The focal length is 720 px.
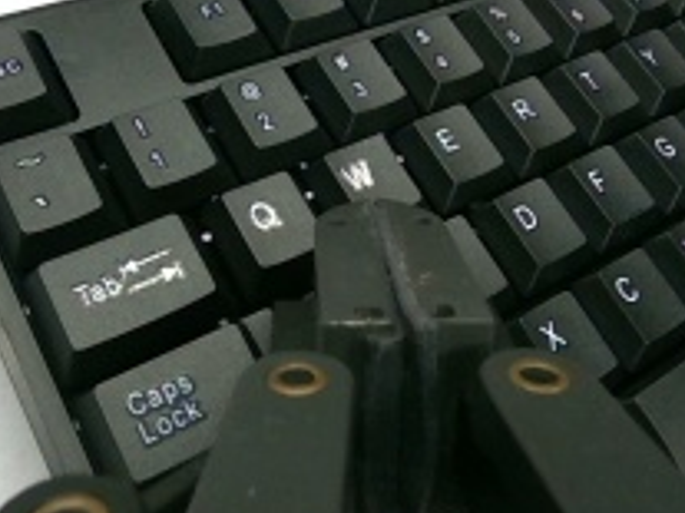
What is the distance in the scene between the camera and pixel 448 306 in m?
0.077

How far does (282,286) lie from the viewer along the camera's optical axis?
0.111 m

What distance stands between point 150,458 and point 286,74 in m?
0.067

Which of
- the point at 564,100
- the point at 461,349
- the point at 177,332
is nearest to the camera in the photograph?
the point at 461,349

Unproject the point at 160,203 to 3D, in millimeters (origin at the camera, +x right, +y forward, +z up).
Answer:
(-28, 110, 8)

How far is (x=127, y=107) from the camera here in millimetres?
117

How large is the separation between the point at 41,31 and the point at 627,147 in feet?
0.364

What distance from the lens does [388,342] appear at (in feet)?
0.248

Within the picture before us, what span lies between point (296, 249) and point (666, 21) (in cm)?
11.1

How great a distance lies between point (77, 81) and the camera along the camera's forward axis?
0.383 feet

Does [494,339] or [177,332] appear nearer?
[494,339]

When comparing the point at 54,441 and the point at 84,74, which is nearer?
the point at 54,441

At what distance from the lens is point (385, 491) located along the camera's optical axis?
0.262 feet

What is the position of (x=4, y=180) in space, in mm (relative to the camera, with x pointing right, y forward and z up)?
(-49, 103, 11)

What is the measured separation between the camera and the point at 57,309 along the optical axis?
97 millimetres

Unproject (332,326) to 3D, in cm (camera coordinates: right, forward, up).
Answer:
(-0.1, 7.6, -0.7)

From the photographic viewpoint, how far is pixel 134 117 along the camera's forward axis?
0.370 ft

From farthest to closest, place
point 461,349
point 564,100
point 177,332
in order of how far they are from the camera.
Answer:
point 564,100 → point 177,332 → point 461,349

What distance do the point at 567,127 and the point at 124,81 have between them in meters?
0.081

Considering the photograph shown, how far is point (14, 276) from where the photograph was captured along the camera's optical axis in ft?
0.338

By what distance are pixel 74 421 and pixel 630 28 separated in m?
0.137

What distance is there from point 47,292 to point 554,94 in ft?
0.337
